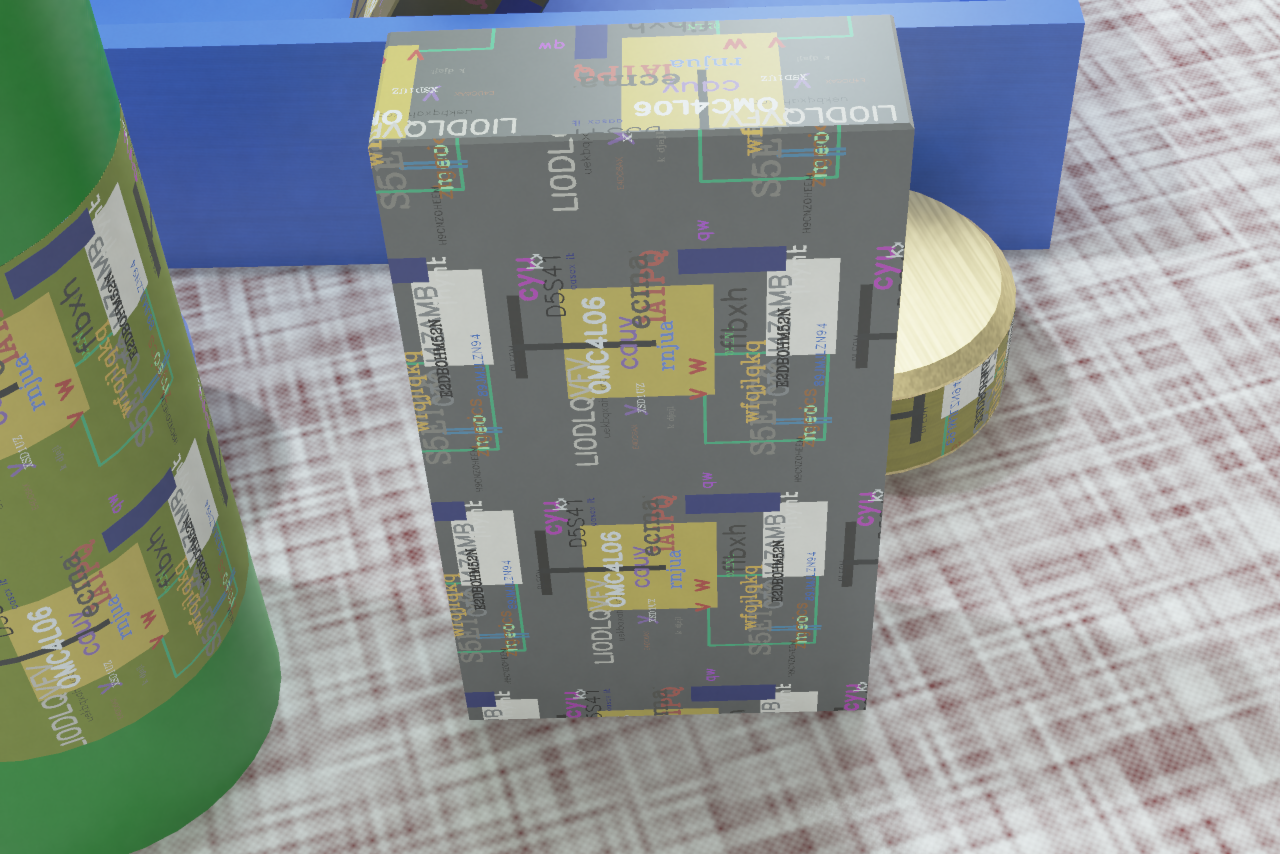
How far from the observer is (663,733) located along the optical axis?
0.405 m

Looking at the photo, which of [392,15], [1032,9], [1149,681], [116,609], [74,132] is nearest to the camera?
[74,132]

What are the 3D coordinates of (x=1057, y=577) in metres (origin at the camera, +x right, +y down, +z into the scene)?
(0.100, 0.036, 0.433)

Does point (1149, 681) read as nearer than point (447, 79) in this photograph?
No

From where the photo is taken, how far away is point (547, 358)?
1.083 ft

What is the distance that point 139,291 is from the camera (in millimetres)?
320

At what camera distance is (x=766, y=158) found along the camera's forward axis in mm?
299

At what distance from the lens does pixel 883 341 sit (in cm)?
32.8

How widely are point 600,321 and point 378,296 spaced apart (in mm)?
203

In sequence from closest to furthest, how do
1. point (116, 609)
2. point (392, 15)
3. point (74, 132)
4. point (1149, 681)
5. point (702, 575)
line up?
1. point (74, 132)
2. point (116, 609)
3. point (702, 575)
4. point (1149, 681)
5. point (392, 15)

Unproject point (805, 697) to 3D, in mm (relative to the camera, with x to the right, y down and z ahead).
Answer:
(37, 60, 403)

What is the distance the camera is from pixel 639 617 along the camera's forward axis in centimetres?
38.3

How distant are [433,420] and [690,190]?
7.2cm

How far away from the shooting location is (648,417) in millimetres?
341

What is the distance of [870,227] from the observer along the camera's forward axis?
30.9 centimetres

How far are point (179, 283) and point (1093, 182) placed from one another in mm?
270

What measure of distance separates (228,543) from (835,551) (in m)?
0.125

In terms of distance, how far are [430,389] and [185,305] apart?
20.3 cm

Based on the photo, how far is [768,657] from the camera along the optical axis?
39.3cm

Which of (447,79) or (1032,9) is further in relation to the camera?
(1032,9)

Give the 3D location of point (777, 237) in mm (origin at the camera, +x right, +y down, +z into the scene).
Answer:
(24, -32, 310)

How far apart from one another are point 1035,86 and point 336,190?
0.633ft

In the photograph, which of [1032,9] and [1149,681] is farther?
[1032,9]
